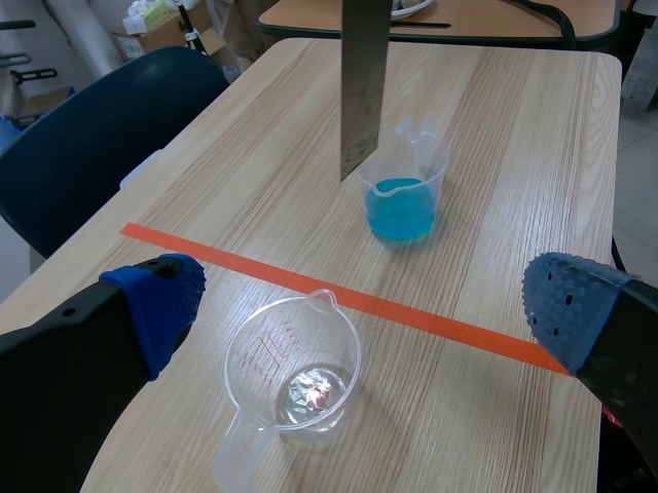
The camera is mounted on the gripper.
The surface at (282, 318) sits deeper in the scene than the surface at (543, 268), by 8.3 inches.
The segment joining the surface at (282, 318) and the surface at (96, 475) has a length of 8.1 inches.
In this photo, of the surface at (327, 104) and the surface at (479, 315), the more distant one is the surface at (327, 104).
